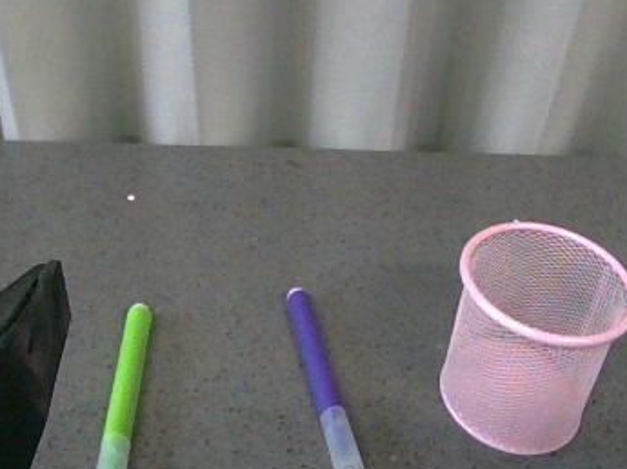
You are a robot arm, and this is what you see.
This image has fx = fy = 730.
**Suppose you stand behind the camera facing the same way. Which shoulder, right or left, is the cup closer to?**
right

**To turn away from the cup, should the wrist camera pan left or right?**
left

